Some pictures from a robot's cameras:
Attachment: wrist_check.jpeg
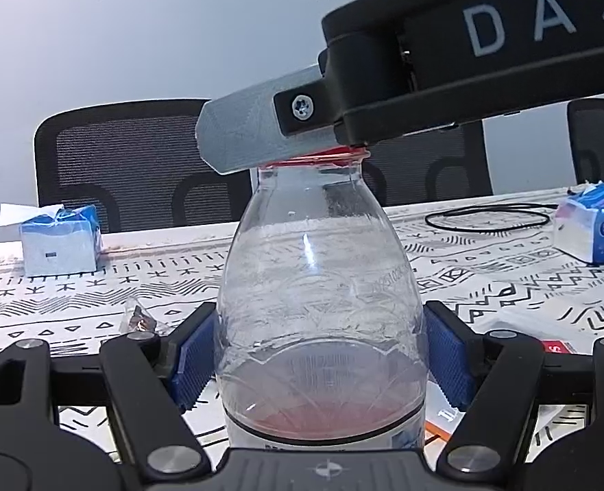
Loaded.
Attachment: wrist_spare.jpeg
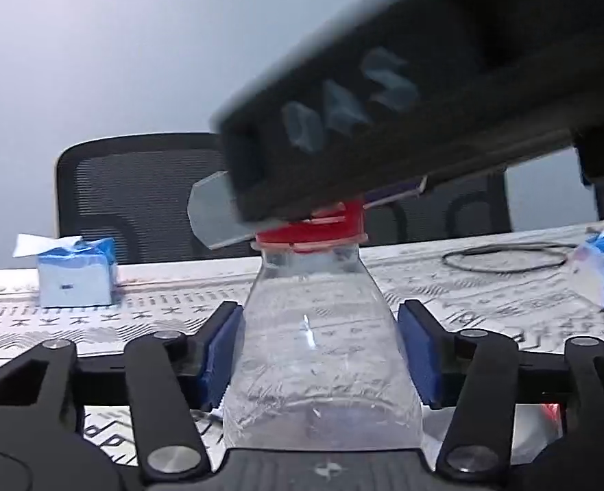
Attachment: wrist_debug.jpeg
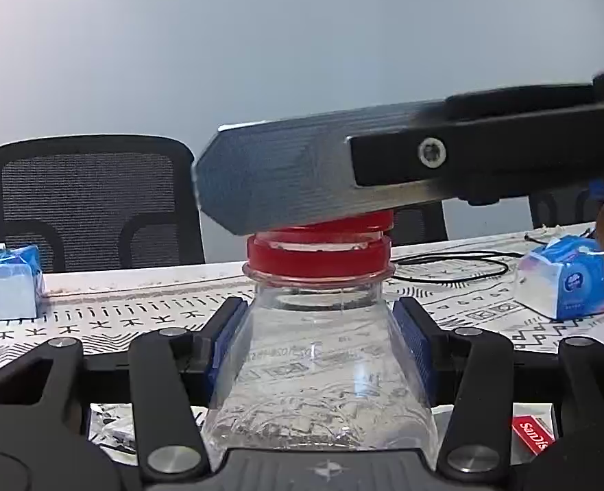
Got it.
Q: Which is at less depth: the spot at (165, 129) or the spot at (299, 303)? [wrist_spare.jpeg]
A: the spot at (299, 303)
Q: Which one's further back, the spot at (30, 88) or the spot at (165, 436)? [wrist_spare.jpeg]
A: the spot at (30, 88)
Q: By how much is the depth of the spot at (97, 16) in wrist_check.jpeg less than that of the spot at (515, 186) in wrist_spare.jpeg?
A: 49.0 cm
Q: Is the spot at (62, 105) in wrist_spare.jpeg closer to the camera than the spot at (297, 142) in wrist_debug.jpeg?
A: no
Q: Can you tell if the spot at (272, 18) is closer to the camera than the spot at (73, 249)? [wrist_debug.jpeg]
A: no
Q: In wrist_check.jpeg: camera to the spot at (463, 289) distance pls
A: 51.1 cm
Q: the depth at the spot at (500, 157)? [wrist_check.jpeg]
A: 198.0 cm
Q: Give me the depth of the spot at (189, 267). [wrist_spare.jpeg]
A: 90.0 cm
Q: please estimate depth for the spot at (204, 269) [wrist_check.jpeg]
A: 64.6 cm
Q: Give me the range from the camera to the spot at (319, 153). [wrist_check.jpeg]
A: 12.4 cm
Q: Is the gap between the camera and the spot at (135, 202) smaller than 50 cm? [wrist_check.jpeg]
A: no
